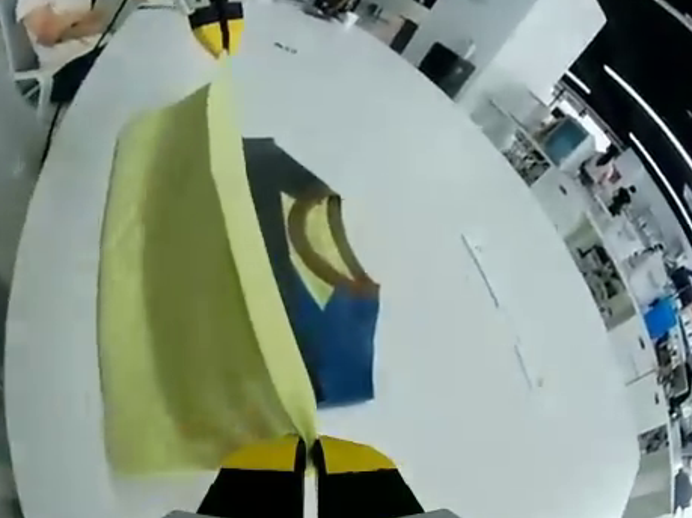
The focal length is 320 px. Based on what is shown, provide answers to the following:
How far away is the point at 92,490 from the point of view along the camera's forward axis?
4.50 inches

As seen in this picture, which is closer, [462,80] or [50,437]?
[50,437]

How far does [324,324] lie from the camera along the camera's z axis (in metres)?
0.27

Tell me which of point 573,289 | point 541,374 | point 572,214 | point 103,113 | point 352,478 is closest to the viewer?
point 352,478

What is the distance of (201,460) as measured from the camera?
163 mm

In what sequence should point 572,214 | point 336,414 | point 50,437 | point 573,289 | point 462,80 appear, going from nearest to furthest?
point 50,437
point 336,414
point 573,289
point 572,214
point 462,80

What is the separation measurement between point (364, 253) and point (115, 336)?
0.856 feet

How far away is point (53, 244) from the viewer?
0.635ft

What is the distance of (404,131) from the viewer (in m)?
0.65

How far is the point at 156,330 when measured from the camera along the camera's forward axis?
19.7 cm

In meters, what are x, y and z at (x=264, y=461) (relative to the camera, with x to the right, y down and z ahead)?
(-0.024, 0.062, 0.082)

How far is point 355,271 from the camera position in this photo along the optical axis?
329 mm

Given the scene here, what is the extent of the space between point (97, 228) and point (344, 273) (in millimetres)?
245

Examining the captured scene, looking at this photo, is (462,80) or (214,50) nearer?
(214,50)

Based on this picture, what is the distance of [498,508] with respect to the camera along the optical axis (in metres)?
0.24

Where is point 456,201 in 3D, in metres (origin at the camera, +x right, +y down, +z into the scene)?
(0.204, -0.110, 0.561)

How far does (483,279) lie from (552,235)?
537mm

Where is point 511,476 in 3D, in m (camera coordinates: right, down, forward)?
(0.206, 0.244, 0.274)

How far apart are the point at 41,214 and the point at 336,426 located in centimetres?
34.0

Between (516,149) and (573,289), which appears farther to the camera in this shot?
(516,149)

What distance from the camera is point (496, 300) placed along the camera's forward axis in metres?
0.44

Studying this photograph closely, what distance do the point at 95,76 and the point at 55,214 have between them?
0.35 metres

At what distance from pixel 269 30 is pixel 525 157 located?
3342mm
